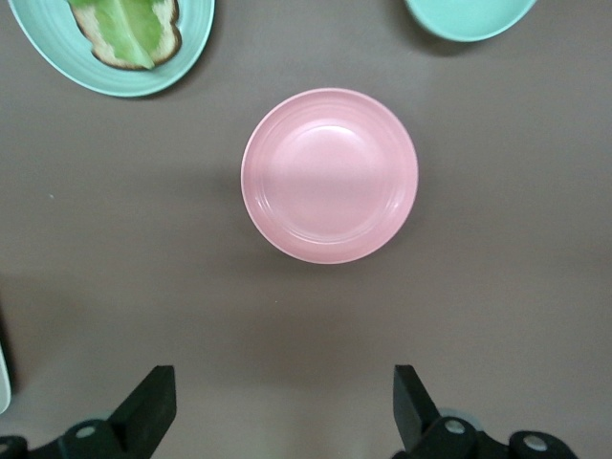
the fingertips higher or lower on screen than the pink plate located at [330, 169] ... lower
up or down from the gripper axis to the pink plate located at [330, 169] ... up
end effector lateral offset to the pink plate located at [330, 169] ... right 0.03 meters
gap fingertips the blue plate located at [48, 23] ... 0.43 meters
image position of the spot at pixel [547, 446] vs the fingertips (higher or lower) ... lower
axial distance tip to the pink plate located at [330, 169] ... 0.27 meters
